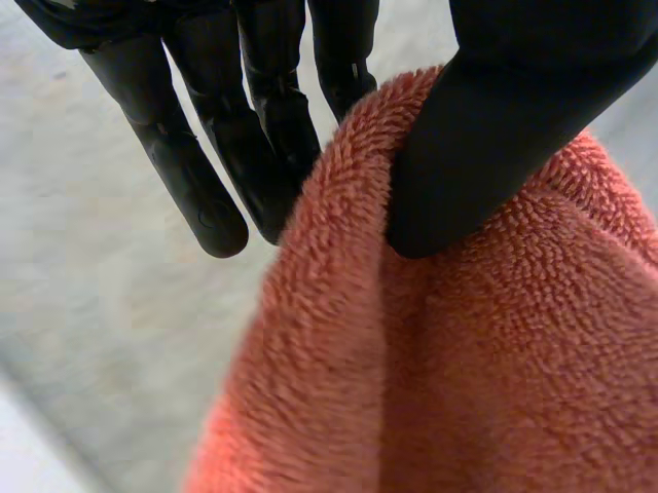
If I'm looking through this camera, how far away is the spot at pixel (100, 473)?
(A) 82 mm
(B) 275 mm
(C) 151 mm
(D) 503 mm
Answer:
(D) 503 mm
What depth does the camera see the spot at pixel (149, 404) at?
(A) 520 mm
(B) 767 mm
Answer:
(A) 520 mm
What depth does the camera see the spot at pixel (73, 433) at?
(A) 126 mm
(B) 253 mm
(C) 505 mm
(D) 63 mm
Answer:
(C) 505 mm
is the camera less than 720 mm away from the spot at pixel (262, 257)
(A) No
(B) Yes
Answer:
(B) Yes
What distance separates the spot at pixel (24, 164) from the camera?
(A) 536 mm
(B) 334 mm
Answer:
(A) 536 mm
What's the z-distance of the spot at pixel (26, 63) from the camera?
(A) 552 mm
(B) 1080 mm
Answer:
(A) 552 mm
Let me know the depth of the spot at pixel (328, 133).
(A) 201 mm
(B) 345 mm
(C) 593 mm
Answer:
(C) 593 mm
Roughly how far is the spot at pixel (100, 473) from the spot at pixel (26, 63) in the actual scene?
(A) 329 mm
(B) 558 mm
Answer:
(B) 558 mm
